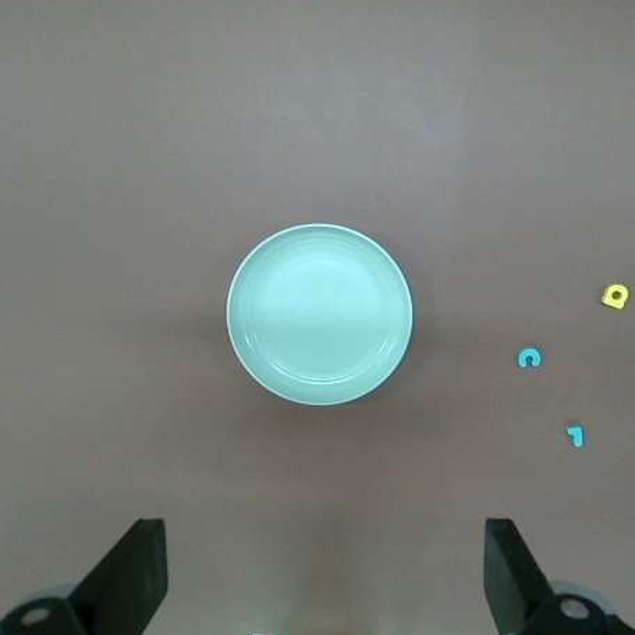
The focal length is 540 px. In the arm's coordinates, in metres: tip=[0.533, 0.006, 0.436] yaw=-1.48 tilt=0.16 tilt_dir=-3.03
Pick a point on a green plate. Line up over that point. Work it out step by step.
Green plate: at (318, 302)
Spot straight below the gripper: (349, 285)
Offset right in the image ~ -0.035 m
Offset up in the image ~ -0.019 m
Image right, in the arm's axes = (cos(yaw), sin(yaw)) = (cos(-1.48), sin(-1.48)) = (0.091, -0.996)
Image up, in the arm's axes = (-sin(yaw), cos(yaw)) = (0.996, 0.091)
Move = offset right * image right + offset up * image up = -0.035 * (0.091, -0.996) + (-0.019) * (0.996, 0.091) = (-0.022, 0.033) m
Goal = tip + move = (0.533, 0.006) + (-0.022, 0.033) = (0.511, 0.039) m
Length of the move = sqrt((-0.022)**2 + 0.033**2) = 0.040 m
Lined up to begin with (within 0.02 m)? 0.040 >= 0.02, so no
